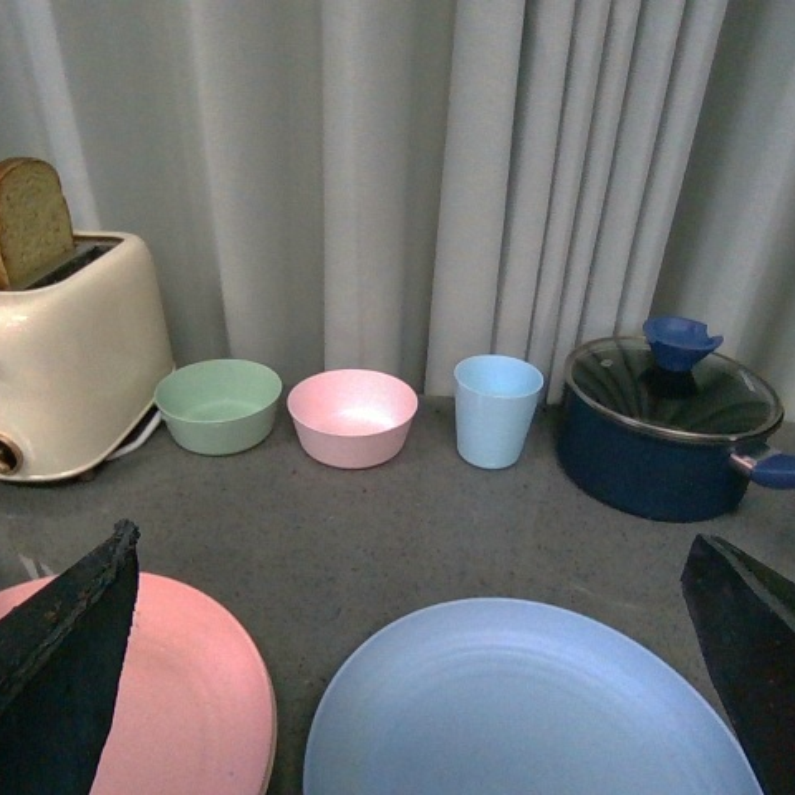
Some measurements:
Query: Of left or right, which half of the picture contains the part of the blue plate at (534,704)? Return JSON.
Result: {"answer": "right"}
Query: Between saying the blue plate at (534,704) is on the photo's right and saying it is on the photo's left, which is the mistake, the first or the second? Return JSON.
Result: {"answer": "the second"}
